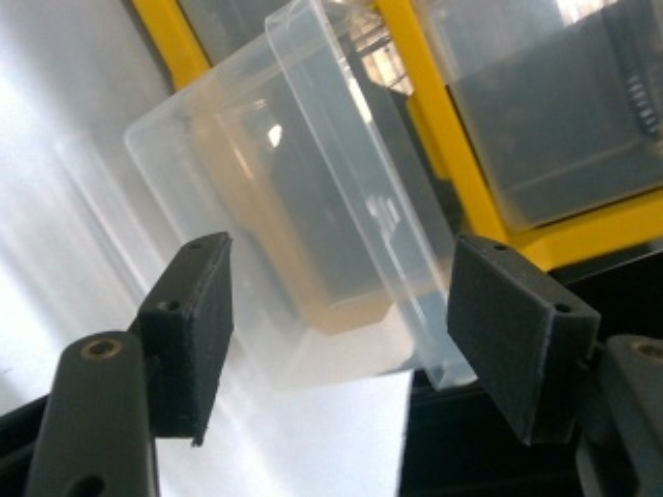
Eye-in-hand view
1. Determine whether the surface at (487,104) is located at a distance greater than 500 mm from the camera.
no
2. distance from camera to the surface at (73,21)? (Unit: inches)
The surface at (73,21) lies at roughly 7.0 in from the camera.
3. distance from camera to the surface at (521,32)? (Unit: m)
The camera is separated from the surface at (521,32) by 0.186 m.
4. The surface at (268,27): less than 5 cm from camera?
no
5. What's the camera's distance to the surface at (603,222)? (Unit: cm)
In camera coordinates, the surface at (603,222) has a depth of 19.6 cm.
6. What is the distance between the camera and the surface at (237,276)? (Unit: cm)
The surface at (237,276) is at a depth of 22.1 cm.
